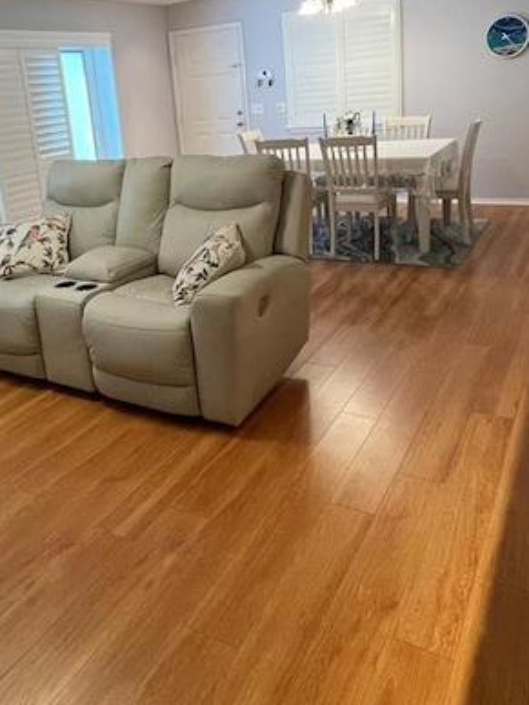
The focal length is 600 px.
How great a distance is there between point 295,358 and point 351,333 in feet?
1.56

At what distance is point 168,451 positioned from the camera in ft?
8.29

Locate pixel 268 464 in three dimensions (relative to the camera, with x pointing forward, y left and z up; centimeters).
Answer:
(243, 0, -39)

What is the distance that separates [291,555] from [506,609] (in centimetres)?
59

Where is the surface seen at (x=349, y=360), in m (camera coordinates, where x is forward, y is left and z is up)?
(3.13, -0.41, 0.00)

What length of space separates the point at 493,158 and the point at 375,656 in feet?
17.1

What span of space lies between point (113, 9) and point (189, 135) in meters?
1.81

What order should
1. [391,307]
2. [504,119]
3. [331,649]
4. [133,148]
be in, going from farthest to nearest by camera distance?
[133,148] → [504,119] → [391,307] → [331,649]

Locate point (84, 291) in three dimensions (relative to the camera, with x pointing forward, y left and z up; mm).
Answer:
(2784, 857, 308)

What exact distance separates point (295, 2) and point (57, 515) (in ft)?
19.3

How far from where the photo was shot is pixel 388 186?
4.44 metres

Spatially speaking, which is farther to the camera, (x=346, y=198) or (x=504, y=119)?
(x=504, y=119)

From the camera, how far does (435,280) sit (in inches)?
162

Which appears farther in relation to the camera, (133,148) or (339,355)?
(133,148)

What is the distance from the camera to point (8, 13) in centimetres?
480

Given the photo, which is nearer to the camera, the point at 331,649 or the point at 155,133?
the point at 331,649

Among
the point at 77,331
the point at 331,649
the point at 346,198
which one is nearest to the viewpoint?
the point at 331,649

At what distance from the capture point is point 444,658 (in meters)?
1.70

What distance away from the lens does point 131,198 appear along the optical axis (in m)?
3.18

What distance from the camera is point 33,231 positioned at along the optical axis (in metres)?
3.15

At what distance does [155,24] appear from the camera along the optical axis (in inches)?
258

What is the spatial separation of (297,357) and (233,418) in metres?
0.69

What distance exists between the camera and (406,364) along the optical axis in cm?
306
